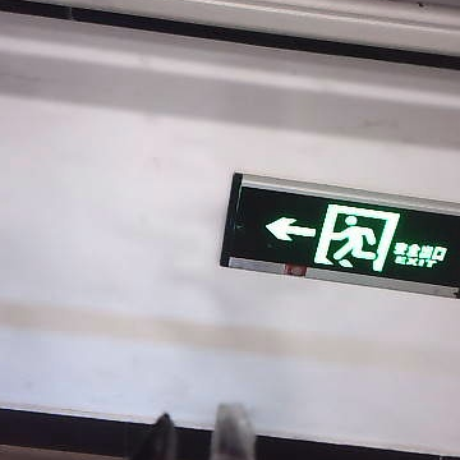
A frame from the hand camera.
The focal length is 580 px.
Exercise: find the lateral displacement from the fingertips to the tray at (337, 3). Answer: 0.062m to the right
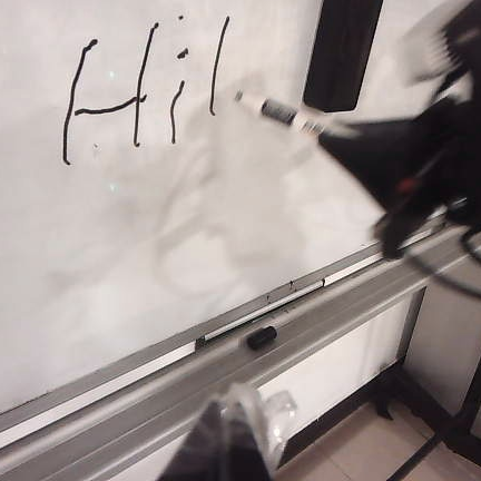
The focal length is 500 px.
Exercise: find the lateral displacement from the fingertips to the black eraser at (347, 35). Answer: 0.071m to the right
